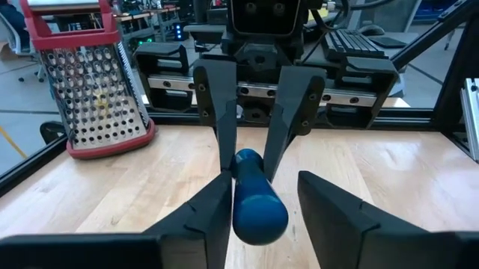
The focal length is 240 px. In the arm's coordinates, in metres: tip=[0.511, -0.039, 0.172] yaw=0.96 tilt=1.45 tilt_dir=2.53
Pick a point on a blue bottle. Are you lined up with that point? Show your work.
Blue bottle: pixel (257, 206)
Going straight down, the gripper lands at: (263, 179)
Gap right in the image: about -0.005 m
Gap up in the image: about -0.027 m
Image right, in the arm's axes = (cos(yaw), sin(yaw)) = (cos(0.96), sin(0.96)) = (0.574, 0.819)
Image up, in the arm's axes = (-sin(yaw), cos(yaw)) = (-0.819, 0.574)
Move = gap right * image right + gap up * image up = -0.005 * (0.574, 0.819) + (-0.027) * (-0.819, 0.574) = (0.019, -0.020) m
New position = tip + move = (0.511, -0.039) + (0.019, -0.020) = (0.530, -0.059) m
Distance to move = sqrt(0.019^2 + (-0.020)^2) = 0.028 m
Lined up (within 0.02 m)? 0.028 >= 0.02, so no
